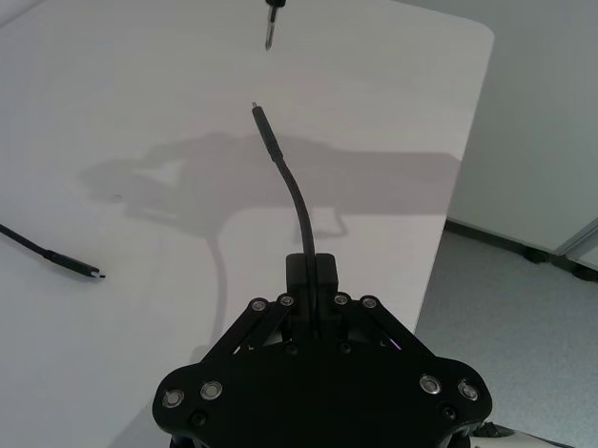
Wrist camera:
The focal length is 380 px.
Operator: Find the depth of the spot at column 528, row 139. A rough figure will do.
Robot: Looks like 37 inches.
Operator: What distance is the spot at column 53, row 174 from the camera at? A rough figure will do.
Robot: About 11 inches from the camera.
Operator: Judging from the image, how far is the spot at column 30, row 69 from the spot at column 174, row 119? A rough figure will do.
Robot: My estimate is 7 inches.
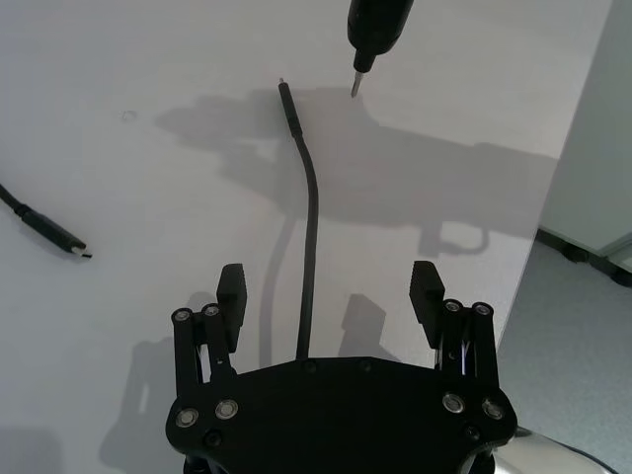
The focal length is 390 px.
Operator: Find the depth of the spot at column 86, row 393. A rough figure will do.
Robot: Looks like 6 inches.
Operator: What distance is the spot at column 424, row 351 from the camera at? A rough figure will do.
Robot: About 7 inches from the camera.
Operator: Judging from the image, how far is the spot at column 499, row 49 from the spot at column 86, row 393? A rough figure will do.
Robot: My estimate is 13 inches.
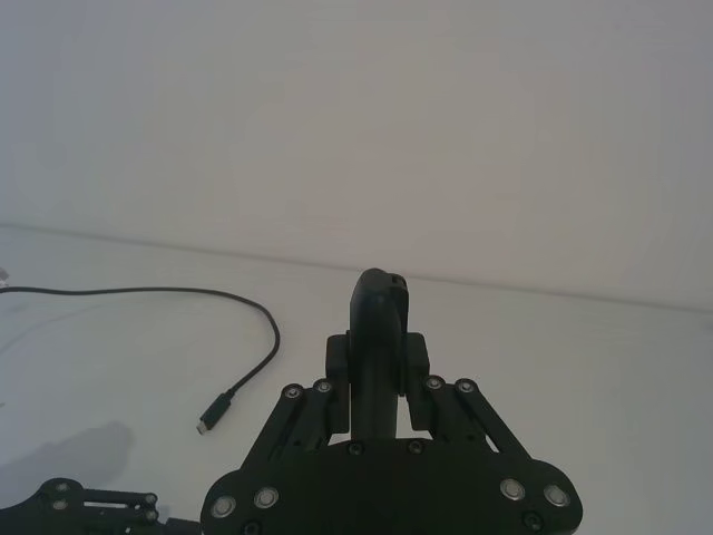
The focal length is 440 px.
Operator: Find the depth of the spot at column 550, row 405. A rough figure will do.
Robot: Looks like 14 inches.
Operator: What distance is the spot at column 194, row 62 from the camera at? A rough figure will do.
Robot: About 20 inches from the camera.
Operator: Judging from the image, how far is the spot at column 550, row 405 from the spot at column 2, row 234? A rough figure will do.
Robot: My estimate is 28 inches.
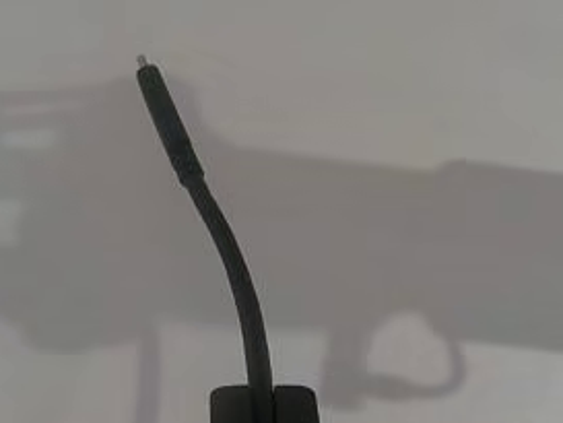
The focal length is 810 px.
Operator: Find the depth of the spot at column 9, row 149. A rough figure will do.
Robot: Looks like 10 inches.
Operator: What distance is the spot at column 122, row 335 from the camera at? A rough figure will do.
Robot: About 8 inches from the camera.
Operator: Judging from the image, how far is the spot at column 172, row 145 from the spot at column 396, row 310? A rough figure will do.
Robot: My estimate is 3 inches.
